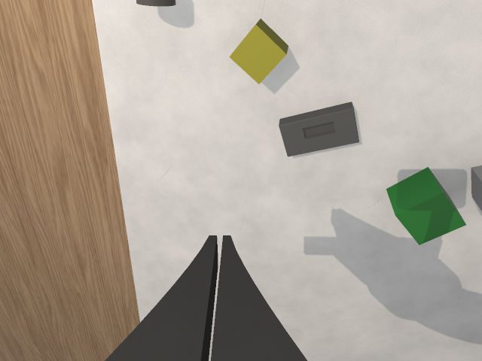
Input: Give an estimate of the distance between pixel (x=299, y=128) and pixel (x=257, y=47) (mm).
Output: 84
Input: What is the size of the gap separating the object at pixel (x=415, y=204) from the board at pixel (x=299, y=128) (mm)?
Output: 69
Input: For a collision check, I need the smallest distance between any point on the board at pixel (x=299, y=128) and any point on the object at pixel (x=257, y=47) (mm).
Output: 46
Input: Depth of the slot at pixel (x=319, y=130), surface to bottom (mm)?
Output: 6
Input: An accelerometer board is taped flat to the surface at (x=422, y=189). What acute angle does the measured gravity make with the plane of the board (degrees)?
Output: 0
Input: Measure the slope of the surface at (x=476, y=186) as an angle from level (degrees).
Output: 90
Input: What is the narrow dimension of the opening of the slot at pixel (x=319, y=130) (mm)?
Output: 11
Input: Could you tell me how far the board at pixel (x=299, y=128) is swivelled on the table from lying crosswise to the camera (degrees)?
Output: 18
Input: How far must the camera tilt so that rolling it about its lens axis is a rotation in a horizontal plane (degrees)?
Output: 34
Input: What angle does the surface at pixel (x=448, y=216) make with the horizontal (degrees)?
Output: 0
